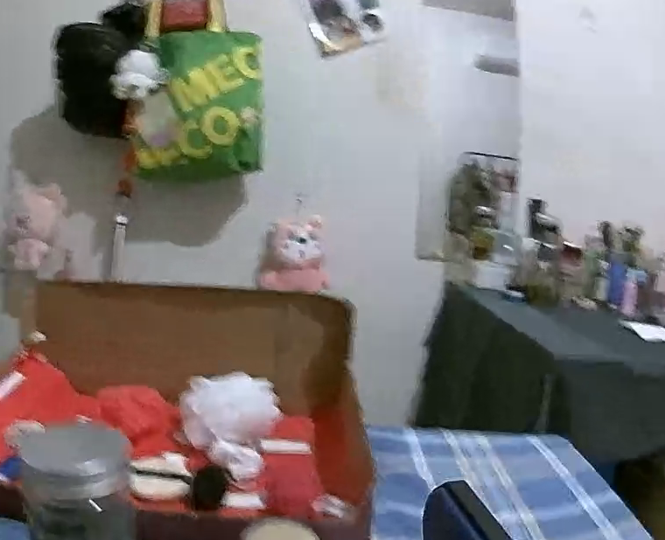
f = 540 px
Which is nearer in depth, point x=409, y=86 or point x=143, y=436?
Answer: Going with point x=143, y=436.
